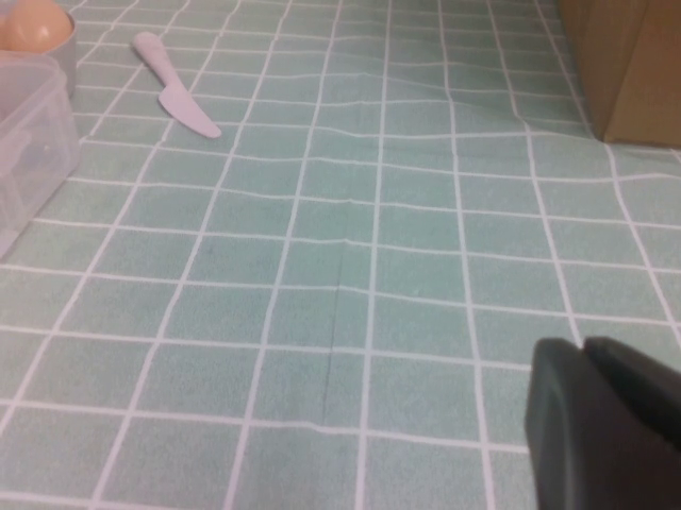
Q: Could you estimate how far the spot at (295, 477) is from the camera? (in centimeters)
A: approx. 23.9 centimetres
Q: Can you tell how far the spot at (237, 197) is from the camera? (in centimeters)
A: approx. 37.1 centimetres
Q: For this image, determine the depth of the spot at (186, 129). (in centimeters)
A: approx. 42.6 centimetres
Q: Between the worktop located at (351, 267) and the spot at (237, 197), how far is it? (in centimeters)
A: approx. 8.8 centimetres
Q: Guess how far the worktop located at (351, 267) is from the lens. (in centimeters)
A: approx. 32.6 centimetres
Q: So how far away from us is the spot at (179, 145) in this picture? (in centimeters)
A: approx. 41.1 centimetres
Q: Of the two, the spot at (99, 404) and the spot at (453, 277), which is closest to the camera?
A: the spot at (99, 404)
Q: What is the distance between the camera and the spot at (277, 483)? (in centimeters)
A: approx. 23.7 centimetres
